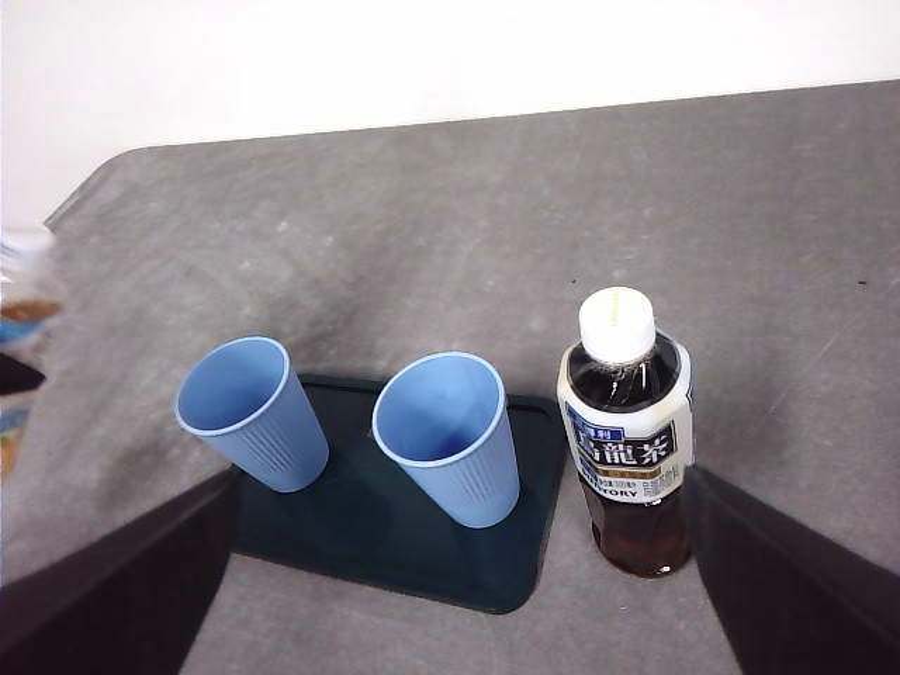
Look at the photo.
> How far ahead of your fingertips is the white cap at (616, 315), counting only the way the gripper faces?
About 14.4 centimetres
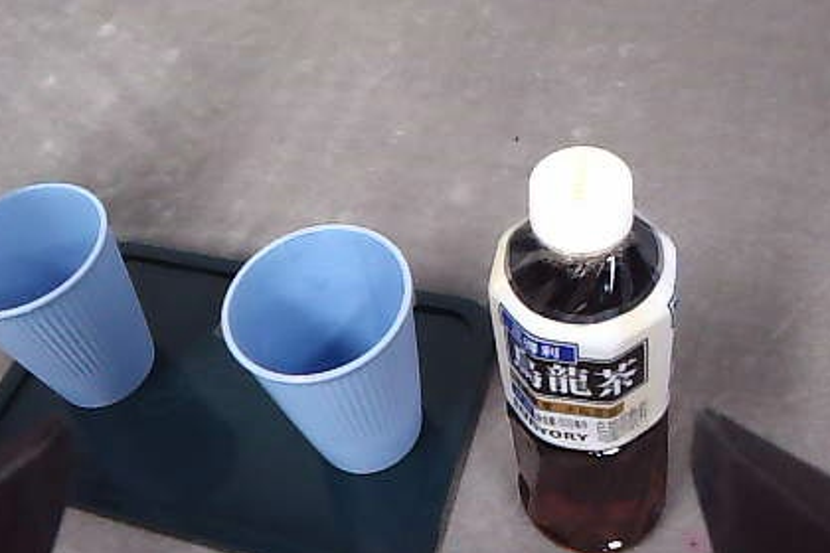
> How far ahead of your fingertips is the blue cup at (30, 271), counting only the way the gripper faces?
About 32.1 centimetres
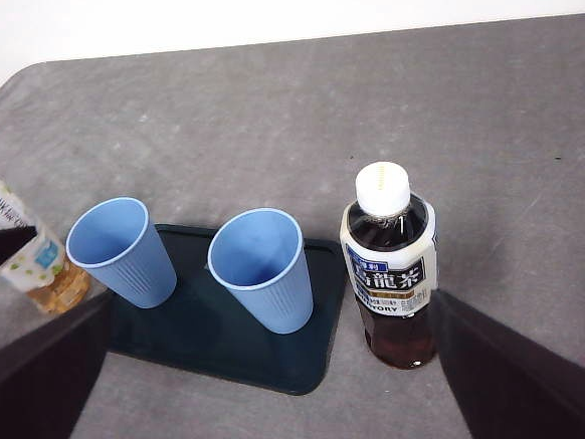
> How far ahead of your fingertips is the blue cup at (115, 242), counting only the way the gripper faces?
About 32.3 centimetres
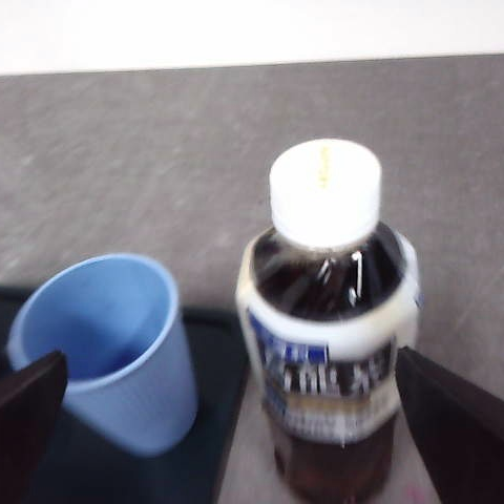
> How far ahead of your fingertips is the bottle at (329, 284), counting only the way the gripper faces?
About 2.3 centimetres
